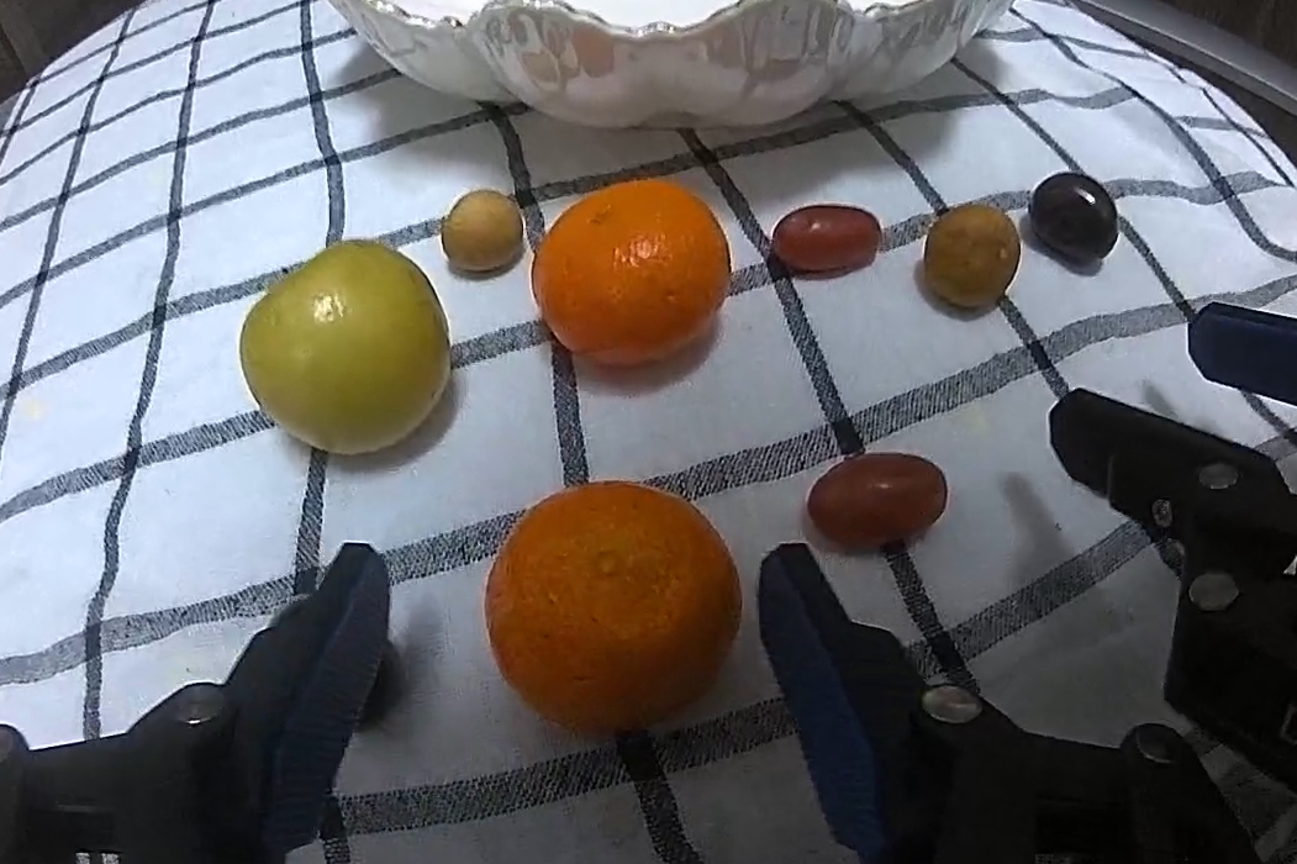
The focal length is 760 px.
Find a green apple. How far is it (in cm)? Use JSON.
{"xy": [344, 351], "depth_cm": 15.1}
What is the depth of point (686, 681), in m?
0.12
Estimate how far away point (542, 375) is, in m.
0.19
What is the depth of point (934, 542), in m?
0.14
